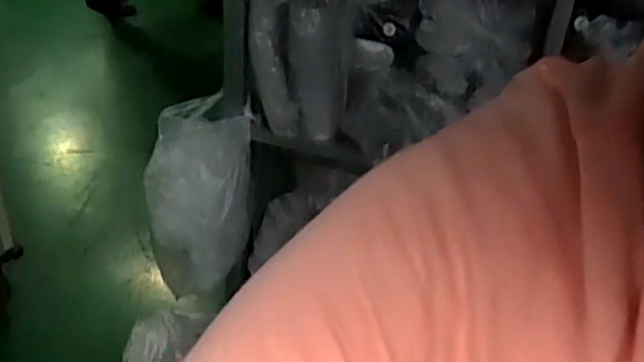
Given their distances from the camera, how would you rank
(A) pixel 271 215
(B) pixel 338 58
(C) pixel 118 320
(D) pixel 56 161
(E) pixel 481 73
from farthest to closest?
1. (D) pixel 56 161
2. (C) pixel 118 320
3. (A) pixel 271 215
4. (E) pixel 481 73
5. (B) pixel 338 58

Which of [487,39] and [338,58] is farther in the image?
[487,39]

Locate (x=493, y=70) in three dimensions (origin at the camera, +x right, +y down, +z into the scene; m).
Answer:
(0.335, -0.216, 1.347)

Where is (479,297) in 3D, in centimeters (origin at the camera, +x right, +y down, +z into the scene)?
(3.8, 2.8, 16.8)

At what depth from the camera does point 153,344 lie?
136.8cm

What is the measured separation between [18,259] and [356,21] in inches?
43.96

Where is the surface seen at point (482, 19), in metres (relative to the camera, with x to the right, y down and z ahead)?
(0.326, -0.329, 1.401)

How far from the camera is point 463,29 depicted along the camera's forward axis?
1.466 meters

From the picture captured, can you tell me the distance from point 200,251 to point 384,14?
2.104 feet

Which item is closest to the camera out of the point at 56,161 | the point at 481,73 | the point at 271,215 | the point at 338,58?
the point at 338,58

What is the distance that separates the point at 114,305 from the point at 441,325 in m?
1.883

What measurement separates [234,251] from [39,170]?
1307mm

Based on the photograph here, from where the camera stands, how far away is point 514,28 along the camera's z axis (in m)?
1.418

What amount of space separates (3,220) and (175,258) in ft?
2.274

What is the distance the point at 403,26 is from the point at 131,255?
1193mm

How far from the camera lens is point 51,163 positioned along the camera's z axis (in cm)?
260.2

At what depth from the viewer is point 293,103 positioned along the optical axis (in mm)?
1241

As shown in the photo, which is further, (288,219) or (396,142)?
(288,219)

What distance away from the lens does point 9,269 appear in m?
1.806

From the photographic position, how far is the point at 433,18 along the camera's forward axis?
4.769 ft

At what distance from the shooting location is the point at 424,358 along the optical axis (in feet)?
0.541

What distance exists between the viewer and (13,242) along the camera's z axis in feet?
6.067

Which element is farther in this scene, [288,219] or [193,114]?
[288,219]
